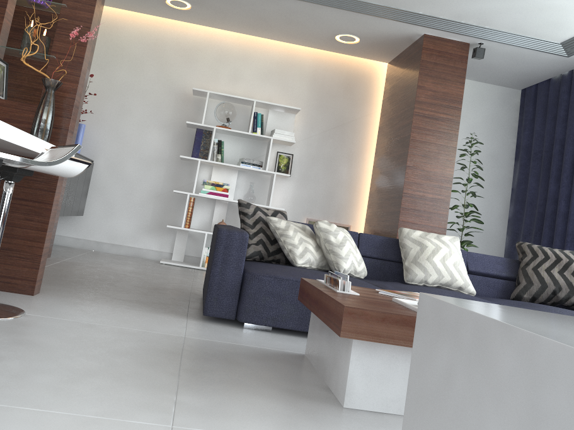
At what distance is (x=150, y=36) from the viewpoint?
5.86 m

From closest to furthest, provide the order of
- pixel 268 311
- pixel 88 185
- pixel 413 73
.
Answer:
pixel 268 311 < pixel 413 73 < pixel 88 185

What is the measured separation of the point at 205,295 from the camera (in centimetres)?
306

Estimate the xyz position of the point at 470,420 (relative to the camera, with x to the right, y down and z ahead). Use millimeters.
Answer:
(175, 196, 562)

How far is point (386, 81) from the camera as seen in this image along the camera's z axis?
6.08m

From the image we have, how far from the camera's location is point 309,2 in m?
4.76

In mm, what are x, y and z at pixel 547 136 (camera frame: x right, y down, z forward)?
(2691, -814, 5752)

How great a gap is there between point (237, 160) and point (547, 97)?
338 centimetres

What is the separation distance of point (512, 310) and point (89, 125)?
18.7 ft

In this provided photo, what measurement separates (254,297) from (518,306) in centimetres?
180

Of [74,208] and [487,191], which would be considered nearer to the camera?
[74,208]

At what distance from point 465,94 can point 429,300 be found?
607 centimetres

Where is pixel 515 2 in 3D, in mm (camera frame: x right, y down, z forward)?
(1773, -1640, 4204)

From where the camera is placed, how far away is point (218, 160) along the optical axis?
5760 millimetres

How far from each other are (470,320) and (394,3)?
4.44 metres

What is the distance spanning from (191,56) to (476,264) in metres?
3.65

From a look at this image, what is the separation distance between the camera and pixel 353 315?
1839 millimetres

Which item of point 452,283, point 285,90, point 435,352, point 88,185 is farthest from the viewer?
point 285,90

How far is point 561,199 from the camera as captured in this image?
17.7 feet

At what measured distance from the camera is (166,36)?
19.3 feet

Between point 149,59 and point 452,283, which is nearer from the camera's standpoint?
point 452,283

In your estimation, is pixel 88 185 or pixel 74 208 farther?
pixel 88 185

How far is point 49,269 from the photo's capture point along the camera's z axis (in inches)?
155
